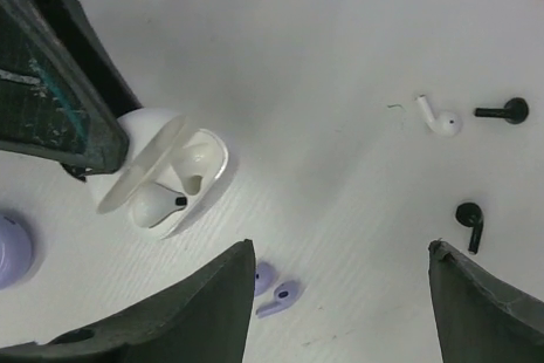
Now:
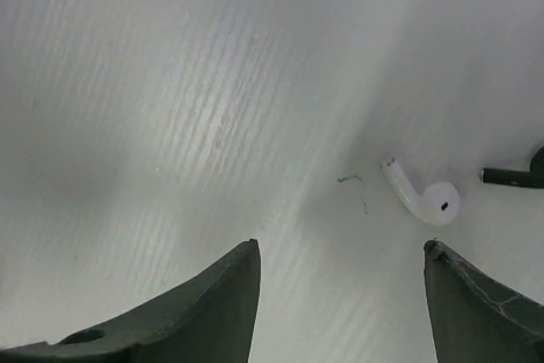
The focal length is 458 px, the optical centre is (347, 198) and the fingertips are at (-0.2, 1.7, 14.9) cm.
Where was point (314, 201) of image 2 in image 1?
[371, 118]
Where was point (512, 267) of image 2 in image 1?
[491, 175]
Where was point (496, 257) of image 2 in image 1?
[480, 164]
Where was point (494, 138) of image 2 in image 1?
[480, 88]
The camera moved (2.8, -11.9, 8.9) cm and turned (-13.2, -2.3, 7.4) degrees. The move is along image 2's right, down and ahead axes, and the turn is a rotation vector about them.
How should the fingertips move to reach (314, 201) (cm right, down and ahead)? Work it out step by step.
Same point in image 1: (371, 118)
Lens distortion: small
With the camera's turn undone = (371, 118) rotated by (13.2, 2.3, -7.4) degrees = (373, -1)
Disparity in y = -1 - 201 = -202 px
Pixels from centre = -1 - 198 = -199 px
Depth = (focal length · move down - pixels from centre · move ahead) / disparity = (458 · (-11.9) - (-199) · 8.9) / (-202) = (-5450.2 - (-1771.1)) / (-202) = -3679.1 / (-202) = 18.2 cm
Right of the camera = (x - centre x) · depth / focal length = (314 - 347) · 18.2 / 458 = -1.3 cm
Down from the camera = (y - centre y) · depth / focal length = (201 - 198) · 18.2 / 458 = 0.1 cm
Offset = (right, down, depth) - fingertips = (-1.3, 0.1, 18.2) - (-0.2, 1.7, 14.9) = (-1.1, -1.6, 3.3) cm
Between the fingers? no
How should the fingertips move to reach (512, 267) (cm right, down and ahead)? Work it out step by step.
Same point in image 1: (491, 175)
Lens distortion: small
With the camera's turn undone = (491, 175) rotated by (13.2, 2.3, -7.4) degrees = (507, 44)
Disparity in y = 44 - 267 = -223 px
Pixels from centre = 44 - 198 = -154 px
Depth = (focal length · move down - pixels from centre · move ahead) / disparity = (458 · (-11.9) - (-154) · 8.9) / (-223) = (-5450.2 - (-1370.6)) / (-223) = -4079.6 / (-223) = 18.3 cm
Right of the camera = (x - centre x) · depth / focal length = (512 - 347) · 18.3 / 458 = 6.6 cm
Down from the camera = (y - centre y) · depth / focal length = (267 - 198) · 18.3 / 458 = 2.8 cm
Offset = (right, down, depth) - fingertips = (6.6, 2.8, 18.3) - (-0.2, 1.7, 14.9) = (6.8, 1.1, 3.4) cm
Between the fingers? no
